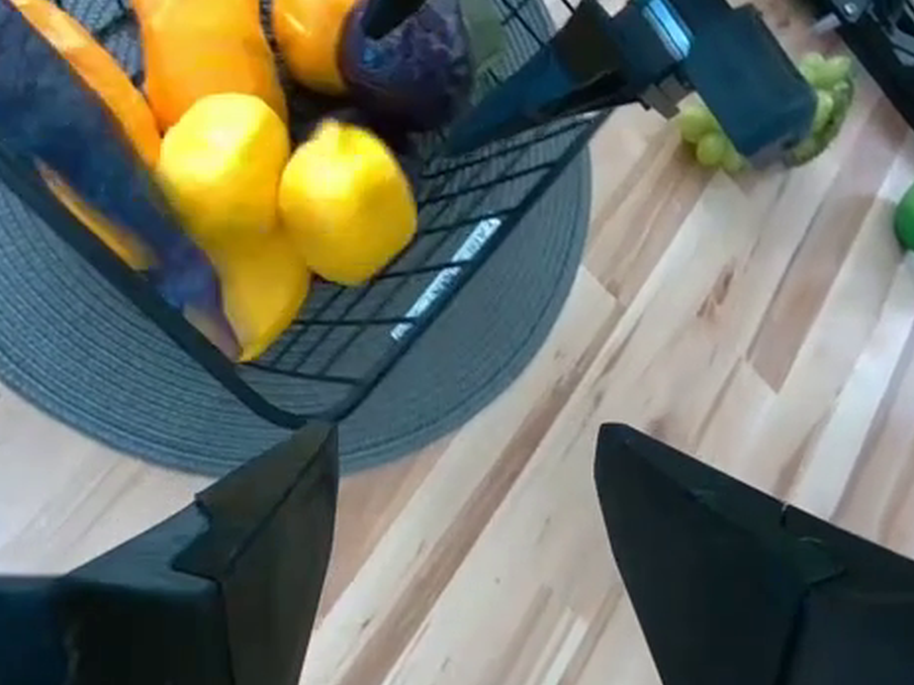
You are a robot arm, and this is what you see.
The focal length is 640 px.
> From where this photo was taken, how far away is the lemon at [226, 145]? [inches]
about 9.4 in
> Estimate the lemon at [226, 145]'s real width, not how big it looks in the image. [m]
about 0.043 m
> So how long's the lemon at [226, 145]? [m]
about 0.062 m
